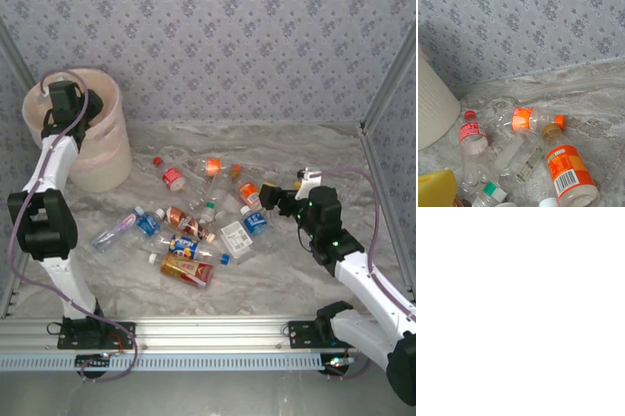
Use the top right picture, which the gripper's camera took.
How far to the left or right of where the gripper is pointing is the plastic bottles seen at [572, 175]? Give it in millimetres. A rough figure will do.
41 right

Determine the axial distance between the fingertips and the plastic bottles seen at [572, 175]. Give it in millimetres. A rough figure will do.
117

